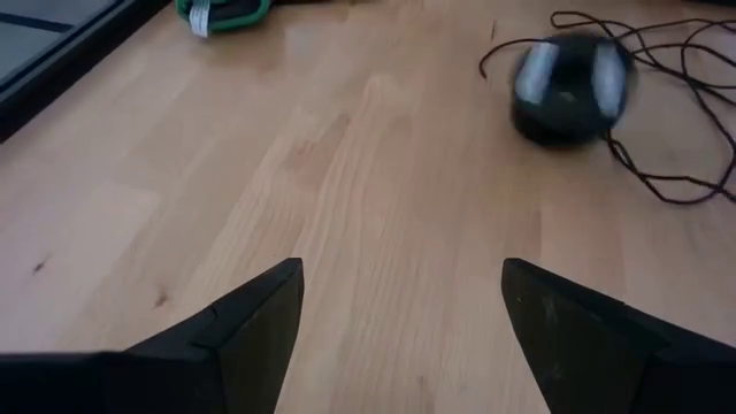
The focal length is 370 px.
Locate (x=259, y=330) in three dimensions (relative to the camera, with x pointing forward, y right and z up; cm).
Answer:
(7.4, -2.2, -2.4)

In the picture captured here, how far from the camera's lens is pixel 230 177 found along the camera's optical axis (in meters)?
0.23

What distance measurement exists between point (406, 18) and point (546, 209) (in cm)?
22.8

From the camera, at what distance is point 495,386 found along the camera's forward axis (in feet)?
0.54

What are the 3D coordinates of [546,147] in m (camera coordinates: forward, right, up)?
(0.251, 0.119, 0.042)

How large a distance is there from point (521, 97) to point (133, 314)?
25.1 cm

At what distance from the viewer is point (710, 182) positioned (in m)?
0.23

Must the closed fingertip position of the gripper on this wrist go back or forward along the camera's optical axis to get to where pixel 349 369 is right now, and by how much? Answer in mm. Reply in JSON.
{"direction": "forward", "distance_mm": 59}

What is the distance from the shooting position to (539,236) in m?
0.21

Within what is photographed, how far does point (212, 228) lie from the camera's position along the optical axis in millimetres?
211

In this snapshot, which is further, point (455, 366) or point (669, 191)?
point (669, 191)

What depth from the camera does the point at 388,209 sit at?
8.65 inches

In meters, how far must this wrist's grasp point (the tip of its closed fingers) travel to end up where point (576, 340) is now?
0.05

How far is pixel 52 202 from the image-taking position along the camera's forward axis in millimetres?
219

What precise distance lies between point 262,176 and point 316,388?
0.423ft

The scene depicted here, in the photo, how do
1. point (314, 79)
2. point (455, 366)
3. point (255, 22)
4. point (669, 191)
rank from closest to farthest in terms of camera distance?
point (455, 366) < point (669, 191) < point (314, 79) < point (255, 22)

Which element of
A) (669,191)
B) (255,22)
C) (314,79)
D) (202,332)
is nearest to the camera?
(202,332)

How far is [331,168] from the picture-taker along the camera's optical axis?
23.8 cm

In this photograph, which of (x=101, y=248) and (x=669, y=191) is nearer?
(x=101, y=248)

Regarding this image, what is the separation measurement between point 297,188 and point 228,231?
48 millimetres

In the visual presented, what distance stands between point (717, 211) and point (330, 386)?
0.808 ft

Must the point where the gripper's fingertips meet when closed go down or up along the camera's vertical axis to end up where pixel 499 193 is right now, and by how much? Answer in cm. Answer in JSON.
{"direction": "up", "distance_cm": 2.9}

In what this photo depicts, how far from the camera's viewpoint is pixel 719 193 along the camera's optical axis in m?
0.23

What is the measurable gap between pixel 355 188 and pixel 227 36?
206 mm

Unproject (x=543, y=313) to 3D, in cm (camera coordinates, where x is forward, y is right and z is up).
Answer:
(8.5, 3.9, -2.4)

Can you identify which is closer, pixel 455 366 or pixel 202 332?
pixel 202 332

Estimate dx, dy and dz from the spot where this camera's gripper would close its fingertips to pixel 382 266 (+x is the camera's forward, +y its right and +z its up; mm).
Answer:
(89, -4, -11)
